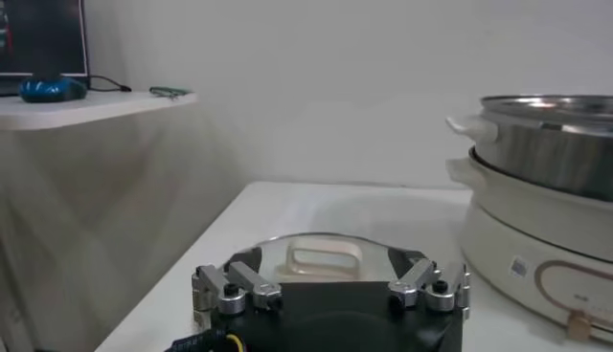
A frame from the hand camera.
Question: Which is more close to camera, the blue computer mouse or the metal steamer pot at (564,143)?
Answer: The metal steamer pot.

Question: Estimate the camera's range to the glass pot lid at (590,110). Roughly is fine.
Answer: 453 mm.

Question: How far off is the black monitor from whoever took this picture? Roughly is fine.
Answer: 650 mm.

